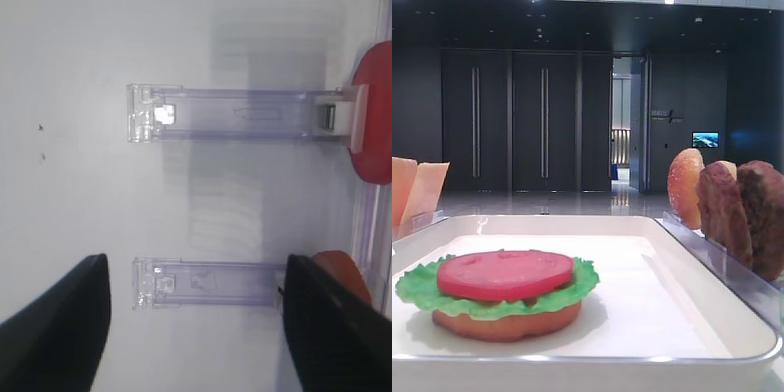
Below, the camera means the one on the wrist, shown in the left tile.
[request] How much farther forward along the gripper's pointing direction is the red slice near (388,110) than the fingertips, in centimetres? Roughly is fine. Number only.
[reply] 10
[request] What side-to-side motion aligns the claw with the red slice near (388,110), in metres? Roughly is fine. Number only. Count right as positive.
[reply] +0.10
